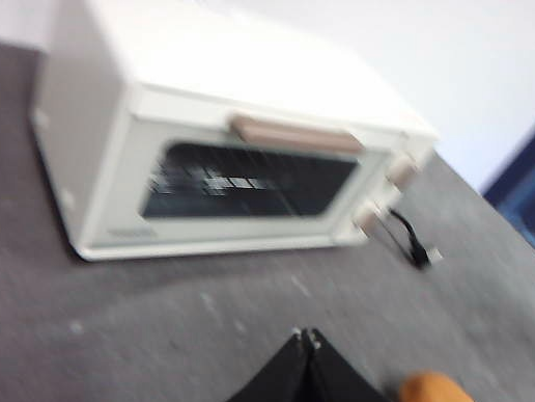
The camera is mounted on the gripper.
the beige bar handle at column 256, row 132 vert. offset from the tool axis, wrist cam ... 29 mm up
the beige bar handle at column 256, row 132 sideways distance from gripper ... 40 mm to the left
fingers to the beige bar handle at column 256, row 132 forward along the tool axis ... 267 mm
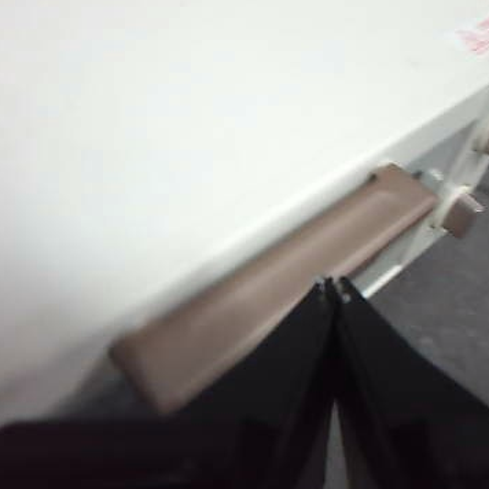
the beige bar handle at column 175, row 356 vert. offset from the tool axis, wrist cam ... 50 mm down
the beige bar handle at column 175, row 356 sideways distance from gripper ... 50 mm to the left
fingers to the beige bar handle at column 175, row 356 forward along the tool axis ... 56 mm
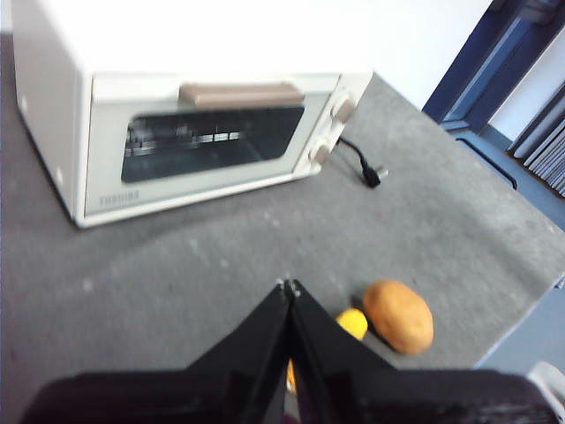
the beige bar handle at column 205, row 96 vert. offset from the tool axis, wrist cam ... 42 mm up
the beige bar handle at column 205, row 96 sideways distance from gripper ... 76 mm to the left
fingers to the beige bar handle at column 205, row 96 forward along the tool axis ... 269 mm
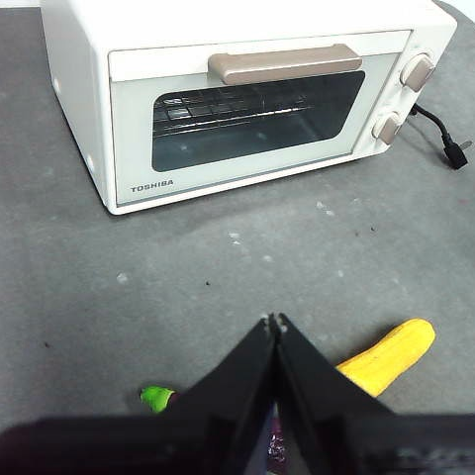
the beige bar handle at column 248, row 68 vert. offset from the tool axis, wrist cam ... 72 mm up
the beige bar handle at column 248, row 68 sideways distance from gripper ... 21 mm to the left
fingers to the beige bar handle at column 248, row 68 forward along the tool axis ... 263 mm
